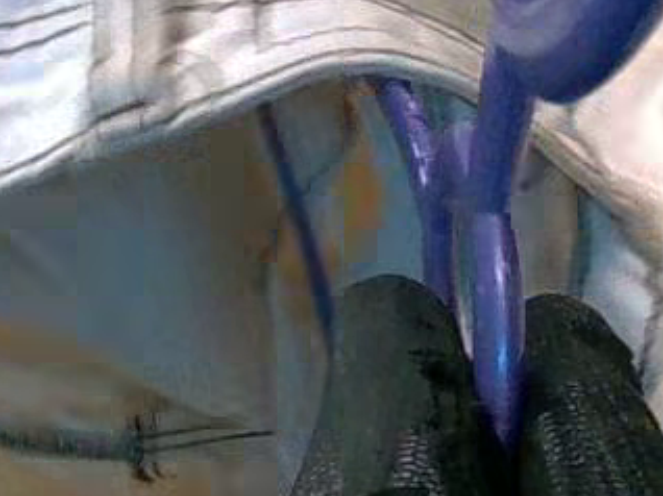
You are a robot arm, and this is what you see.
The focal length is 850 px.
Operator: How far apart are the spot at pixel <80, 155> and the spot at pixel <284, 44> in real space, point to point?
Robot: Looks like 4.1 cm.
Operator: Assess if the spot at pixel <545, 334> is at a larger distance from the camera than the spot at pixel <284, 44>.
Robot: No.
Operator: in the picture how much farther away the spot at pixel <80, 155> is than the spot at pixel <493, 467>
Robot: It's 8.1 cm farther away.
